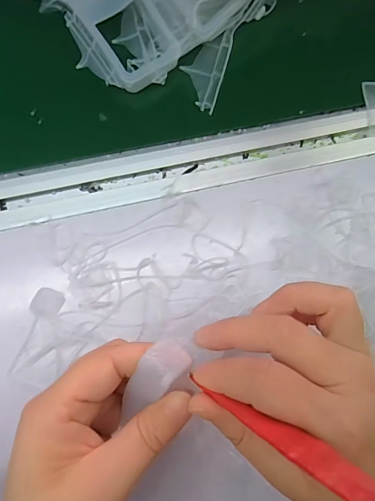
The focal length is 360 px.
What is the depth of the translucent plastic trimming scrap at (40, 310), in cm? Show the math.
Edges: (57, 290), (7, 373)
Physical size ≈ 6.9 cm
Size in pixels = sqrt((57 - 7)^2 + (373 - 290)^2) = 97 px
Distance from the camera = focal length * physical size / size in pixels = 360 * 6.9 / 97 = 25.6 cm
